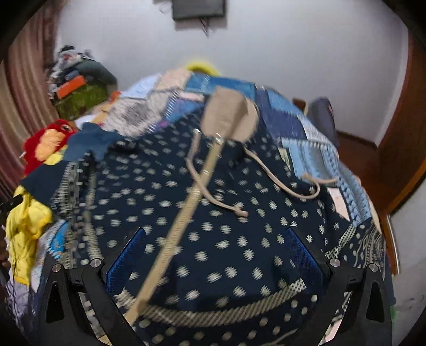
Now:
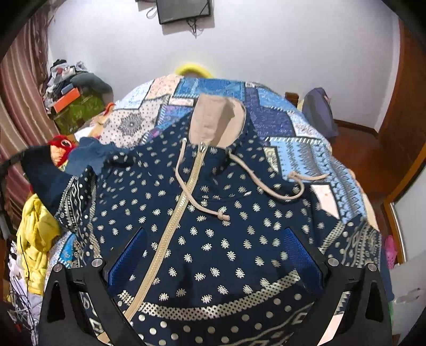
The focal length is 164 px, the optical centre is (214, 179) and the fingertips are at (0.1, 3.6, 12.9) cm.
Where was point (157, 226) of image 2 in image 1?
[167, 219]
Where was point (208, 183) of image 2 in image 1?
[223, 177]
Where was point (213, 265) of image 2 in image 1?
[230, 264]
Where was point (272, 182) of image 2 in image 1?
[289, 181]
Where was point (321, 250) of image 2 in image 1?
[337, 250]
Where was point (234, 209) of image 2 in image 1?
[250, 205]
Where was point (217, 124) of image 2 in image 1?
[233, 118]
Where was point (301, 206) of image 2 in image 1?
[317, 207]
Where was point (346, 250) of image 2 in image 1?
[358, 252]
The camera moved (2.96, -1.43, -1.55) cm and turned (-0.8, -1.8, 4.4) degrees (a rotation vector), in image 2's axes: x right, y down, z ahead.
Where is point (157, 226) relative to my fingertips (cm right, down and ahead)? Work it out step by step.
In image 1: (167, 219)
Lens distortion: too large to triangulate
Estimated depth ≈ 21.6 cm
Right of the camera ≈ -8.0 cm
Down from the camera ≈ 6.6 cm
Offset = (right, down, depth) − fingertips = (-8.0, 6.6, 21.6) − (0.1, 3.6, 12.9) = (-8.1, 3.0, 8.7) cm
If I closed now, would that point be between the fingertips? no
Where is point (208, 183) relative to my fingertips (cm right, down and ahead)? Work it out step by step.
In image 1: (223, 177)
Lens distortion: small
With the camera's turn undone = (223, 177) rotated by (0.8, 1.8, -4.4) degrees = (228, 174)
Shift in x = 228 − 208 = 20 px
Pixels from centre = 228 − 214 = 14 px
Depth = (focal length × move right − pixels from centre × move ahead) / shift = (164 × 2.96 − 14 × (-1.55)) / 20 = (485.44 − (-21.7)) / 20 = 507.14 / 20 = 25.4 cm
Right of the camera = (x − centre x) × depth / focal length = (208 − 214) × 25.4 / 164 = -0.9 cm
Down from the camera = (y − centre y) × depth / focal length = (183 − 179) × 25.4 / 164 = 0.6 cm
Offset = (right, down, depth) − fingertips = (-0.9, 0.6, 25.4) − (0.1, 3.6, 12.9) = (-1.0, -3.0, 12.5) cm
If I closed now, would that point be between the fingertips? no
